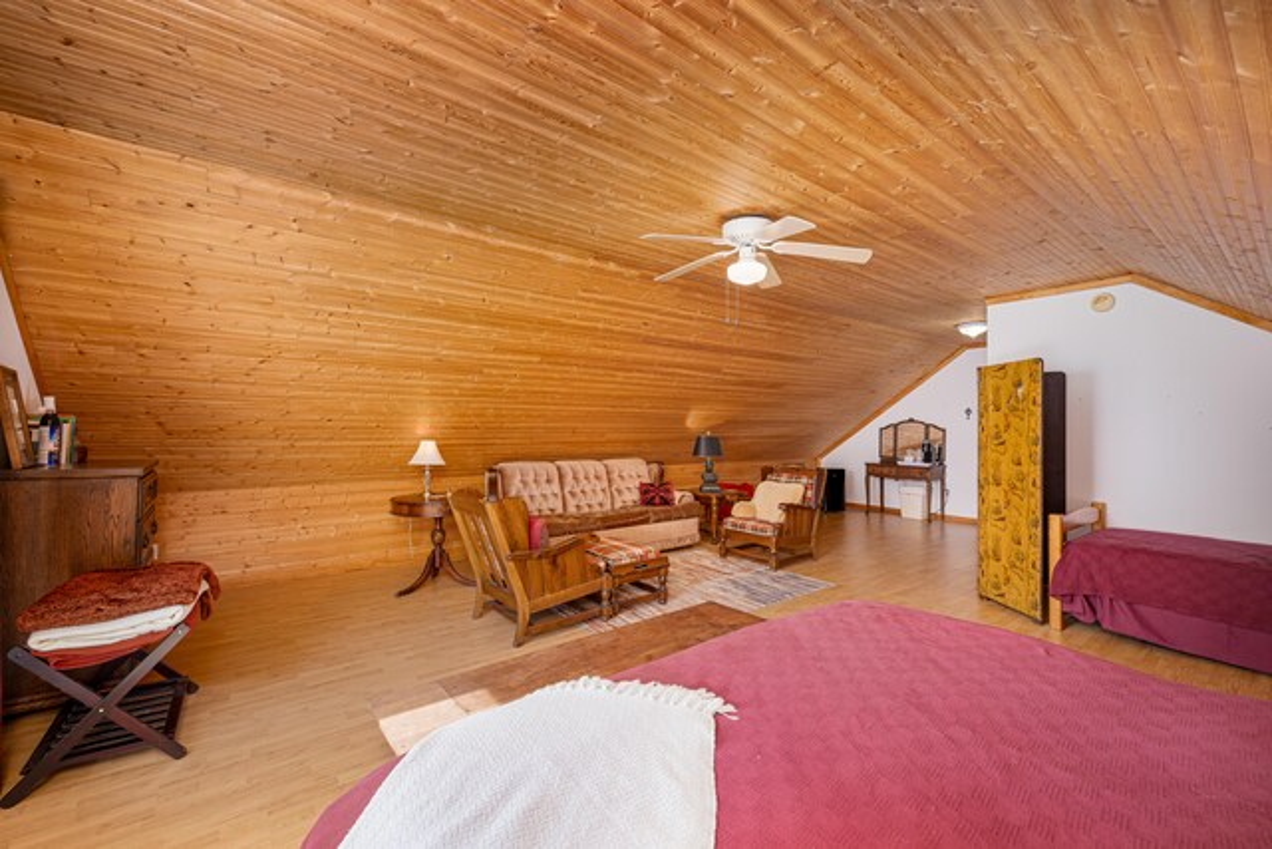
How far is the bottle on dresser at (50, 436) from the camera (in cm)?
301.0
